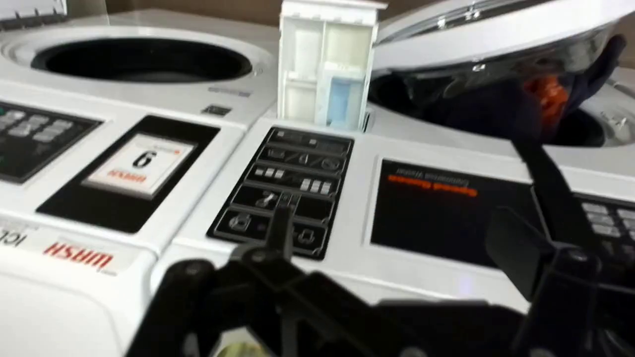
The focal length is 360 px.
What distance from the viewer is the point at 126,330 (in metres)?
0.350

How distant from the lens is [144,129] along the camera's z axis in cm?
46.3

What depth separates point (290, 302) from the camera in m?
0.091

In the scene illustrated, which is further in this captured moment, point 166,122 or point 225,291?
point 166,122

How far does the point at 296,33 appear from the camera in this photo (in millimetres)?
451

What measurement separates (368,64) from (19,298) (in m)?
0.451

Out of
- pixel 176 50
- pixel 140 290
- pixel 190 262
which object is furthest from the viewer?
pixel 176 50

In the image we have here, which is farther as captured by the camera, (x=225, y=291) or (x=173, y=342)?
(x=225, y=291)

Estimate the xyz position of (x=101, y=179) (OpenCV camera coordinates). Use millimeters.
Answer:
(-225, 0, 374)

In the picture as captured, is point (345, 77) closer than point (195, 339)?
No

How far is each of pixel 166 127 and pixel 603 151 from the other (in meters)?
0.565

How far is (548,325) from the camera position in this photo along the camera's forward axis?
0.254 feet

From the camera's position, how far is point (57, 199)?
1.137ft

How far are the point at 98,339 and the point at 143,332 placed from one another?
1.199ft

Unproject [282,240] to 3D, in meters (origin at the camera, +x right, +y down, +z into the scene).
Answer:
(-0.013, 0.022, 0.127)

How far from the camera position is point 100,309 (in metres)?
0.341

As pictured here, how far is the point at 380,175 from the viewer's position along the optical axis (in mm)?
400

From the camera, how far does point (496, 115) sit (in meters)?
0.479

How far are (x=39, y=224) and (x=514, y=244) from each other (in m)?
0.375

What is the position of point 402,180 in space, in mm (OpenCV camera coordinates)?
(88, 1, 393)

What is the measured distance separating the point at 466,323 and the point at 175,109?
50.5cm

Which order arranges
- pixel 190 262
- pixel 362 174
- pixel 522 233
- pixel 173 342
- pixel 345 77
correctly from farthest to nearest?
pixel 345 77
pixel 362 174
pixel 522 233
pixel 190 262
pixel 173 342
